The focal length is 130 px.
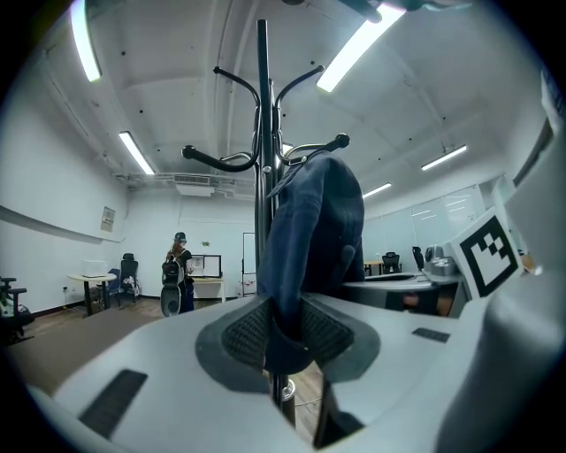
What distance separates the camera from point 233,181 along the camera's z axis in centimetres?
300.1

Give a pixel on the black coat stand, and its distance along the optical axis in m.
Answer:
[263, 125], 0.180 m

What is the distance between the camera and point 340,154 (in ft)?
10.251

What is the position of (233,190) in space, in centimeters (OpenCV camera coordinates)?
(-130.5, -96.5, 335.7)

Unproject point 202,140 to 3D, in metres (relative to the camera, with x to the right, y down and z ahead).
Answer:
(-1.665, -1.787, 2.213)

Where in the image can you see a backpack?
(177, 275)

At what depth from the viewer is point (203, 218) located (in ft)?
10.718

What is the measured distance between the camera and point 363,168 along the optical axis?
3.615m

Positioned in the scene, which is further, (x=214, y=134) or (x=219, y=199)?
(x=219, y=199)

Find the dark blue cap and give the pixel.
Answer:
(317, 234)

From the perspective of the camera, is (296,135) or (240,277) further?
(240,277)

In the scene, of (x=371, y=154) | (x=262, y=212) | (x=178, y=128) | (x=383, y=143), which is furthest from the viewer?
(x=371, y=154)

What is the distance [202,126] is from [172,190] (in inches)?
87.26

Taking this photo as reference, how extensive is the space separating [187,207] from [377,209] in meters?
6.077

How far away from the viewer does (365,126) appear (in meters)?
2.192

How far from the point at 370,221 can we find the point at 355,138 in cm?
302.0

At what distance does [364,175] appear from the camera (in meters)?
3.983

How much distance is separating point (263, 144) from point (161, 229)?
4159mm

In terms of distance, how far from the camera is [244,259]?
9.149ft

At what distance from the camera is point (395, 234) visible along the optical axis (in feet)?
11.429
